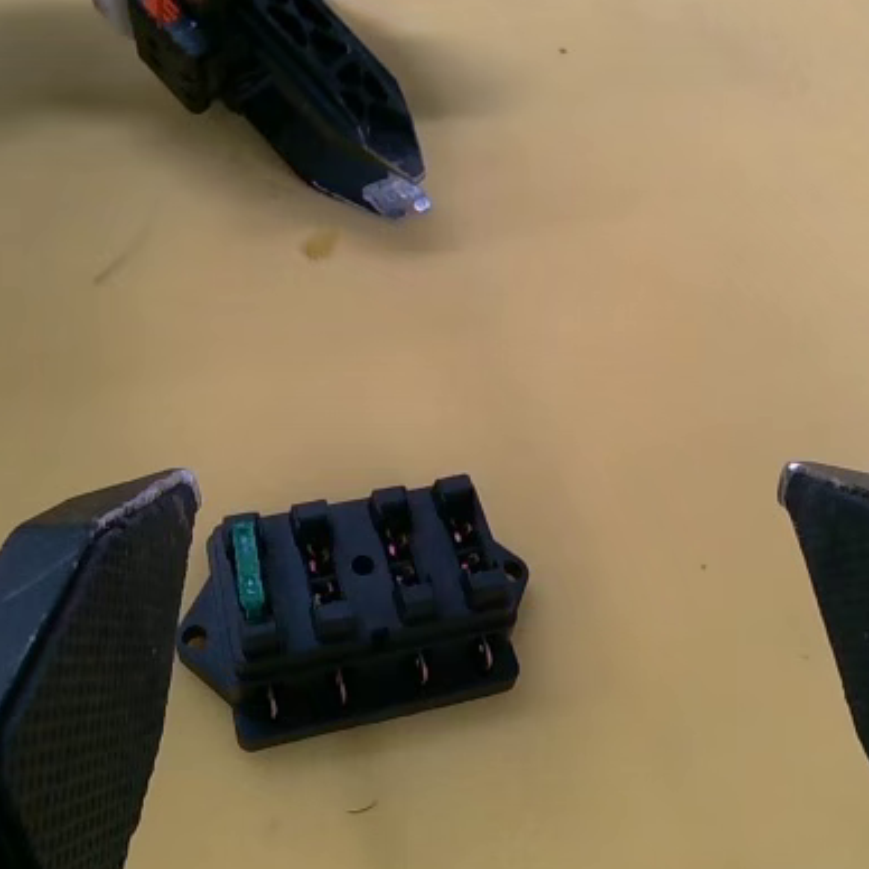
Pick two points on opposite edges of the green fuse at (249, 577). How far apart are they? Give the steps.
Actual size ≈ 2.1 cm
Edges: (241, 521), (256, 621)
Apparent size = √((256 − 241)² + (621 − 521)²) = 101 px
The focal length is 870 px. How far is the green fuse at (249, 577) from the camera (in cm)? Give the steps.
Depth = focal length × actual size ÷ apparent size = 870 × 2.1 ÷ 101 = 18.1 cm
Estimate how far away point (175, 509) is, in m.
0.098
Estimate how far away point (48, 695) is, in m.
0.063
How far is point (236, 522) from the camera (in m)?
0.185
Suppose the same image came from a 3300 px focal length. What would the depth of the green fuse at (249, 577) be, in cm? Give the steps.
Depth = focal length × actual size ÷ apparent size = 3300 × 2.1 ÷ 101 = 68.6 cm
